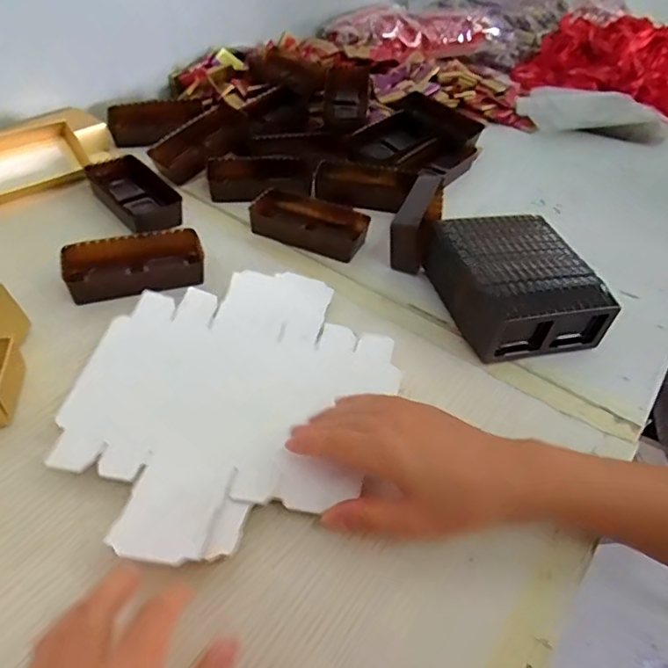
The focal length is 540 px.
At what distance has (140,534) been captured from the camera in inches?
11.66

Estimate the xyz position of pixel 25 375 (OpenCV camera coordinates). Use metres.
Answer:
(-0.224, 0.030, 0.396)

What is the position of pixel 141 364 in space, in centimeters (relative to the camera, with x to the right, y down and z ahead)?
(-13.9, 2.2, 39.2)

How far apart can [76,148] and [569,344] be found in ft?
1.774

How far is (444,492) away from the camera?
0.941ft

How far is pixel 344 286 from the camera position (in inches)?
19.83

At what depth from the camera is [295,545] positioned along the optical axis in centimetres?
31.0

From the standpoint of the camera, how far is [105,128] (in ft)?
2.104

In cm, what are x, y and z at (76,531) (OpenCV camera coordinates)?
(-14.9, 11.4, 31.4)

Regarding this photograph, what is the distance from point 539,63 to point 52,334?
936 millimetres

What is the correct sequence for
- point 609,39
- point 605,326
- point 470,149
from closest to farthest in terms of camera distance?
point 605,326 → point 470,149 → point 609,39

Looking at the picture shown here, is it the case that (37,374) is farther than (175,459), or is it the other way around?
(37,374)

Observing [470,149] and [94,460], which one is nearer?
[94,460]

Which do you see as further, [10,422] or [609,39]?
[609,39]

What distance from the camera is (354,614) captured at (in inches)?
11.45

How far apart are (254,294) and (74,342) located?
14.4 centimetres

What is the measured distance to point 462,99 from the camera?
32.35 inches

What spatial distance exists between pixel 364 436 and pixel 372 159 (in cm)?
44.0

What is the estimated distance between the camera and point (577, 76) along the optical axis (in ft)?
2.952

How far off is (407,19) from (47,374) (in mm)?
827

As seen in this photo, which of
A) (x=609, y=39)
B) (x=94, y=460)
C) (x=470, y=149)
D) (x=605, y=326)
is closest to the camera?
(x=94, y=460)

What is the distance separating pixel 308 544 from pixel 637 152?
2.511 feet

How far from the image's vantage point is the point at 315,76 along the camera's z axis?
29.36 inches
